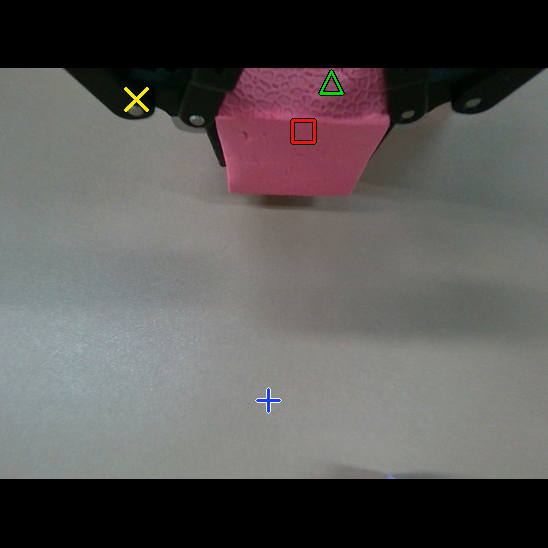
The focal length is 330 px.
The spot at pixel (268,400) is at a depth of 6.7 inches.
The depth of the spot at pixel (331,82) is 4.4 inches.
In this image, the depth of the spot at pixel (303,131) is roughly 4.5 inches.
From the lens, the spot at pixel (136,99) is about 3.9 inches away.
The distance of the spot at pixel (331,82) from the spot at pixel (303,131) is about 0.7 inches.
